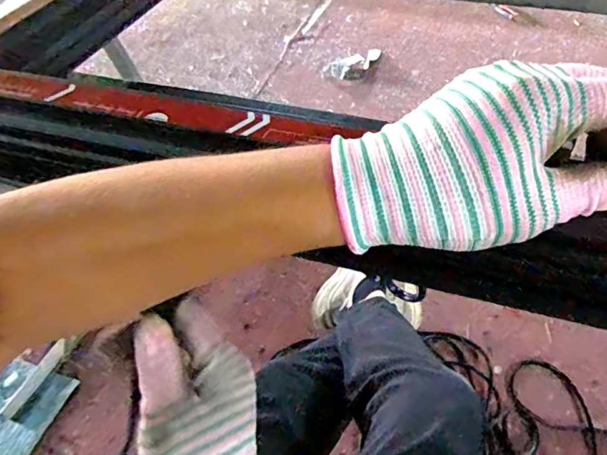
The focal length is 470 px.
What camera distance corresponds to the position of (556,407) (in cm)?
105.5

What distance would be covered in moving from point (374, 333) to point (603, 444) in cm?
58.0

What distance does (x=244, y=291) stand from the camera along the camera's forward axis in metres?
1.310

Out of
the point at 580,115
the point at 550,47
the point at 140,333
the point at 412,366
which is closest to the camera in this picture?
the point at 580,115

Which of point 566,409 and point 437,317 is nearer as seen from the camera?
point 566,409

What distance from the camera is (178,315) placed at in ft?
1.096

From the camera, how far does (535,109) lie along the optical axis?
6.87 inches

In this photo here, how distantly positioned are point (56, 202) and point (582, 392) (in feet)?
3.857

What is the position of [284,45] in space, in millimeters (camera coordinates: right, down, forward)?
(-85, -915, 2315)

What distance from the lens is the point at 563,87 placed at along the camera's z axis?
0.582ft

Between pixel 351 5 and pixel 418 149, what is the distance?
100.91 inches

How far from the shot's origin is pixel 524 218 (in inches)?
7.57

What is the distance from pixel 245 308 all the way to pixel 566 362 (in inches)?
31.74

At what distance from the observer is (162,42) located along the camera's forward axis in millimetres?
2563

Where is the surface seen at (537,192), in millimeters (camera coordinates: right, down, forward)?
(101, -15, 191)

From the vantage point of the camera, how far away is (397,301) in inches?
46.77

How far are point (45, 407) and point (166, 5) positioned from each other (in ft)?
6.649

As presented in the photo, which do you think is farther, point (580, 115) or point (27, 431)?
point (27, 431)

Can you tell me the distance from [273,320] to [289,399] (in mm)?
601

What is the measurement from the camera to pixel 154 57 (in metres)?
2.578

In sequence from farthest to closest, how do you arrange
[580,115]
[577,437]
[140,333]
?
[577,437], [140,333], [580,115]

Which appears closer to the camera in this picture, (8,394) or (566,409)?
(566,409)

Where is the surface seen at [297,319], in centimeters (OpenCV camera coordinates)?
(-0.1, 24.0, 137.8)
